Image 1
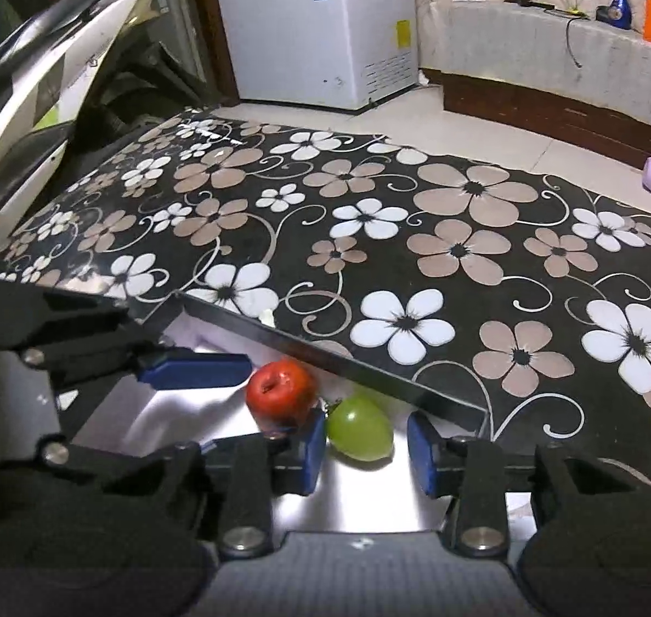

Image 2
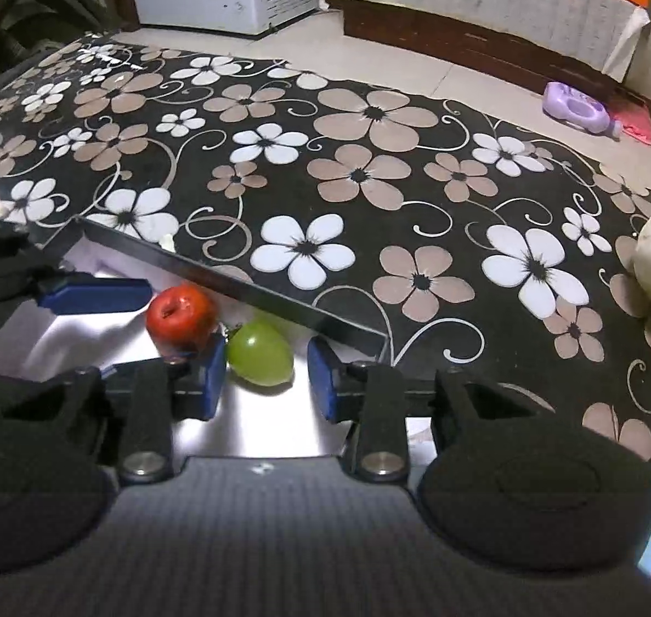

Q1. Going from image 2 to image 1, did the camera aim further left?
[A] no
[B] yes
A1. [B] yes

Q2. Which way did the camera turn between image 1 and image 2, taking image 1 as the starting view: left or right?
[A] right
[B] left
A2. [A] right

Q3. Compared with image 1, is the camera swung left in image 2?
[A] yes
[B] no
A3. [B] no

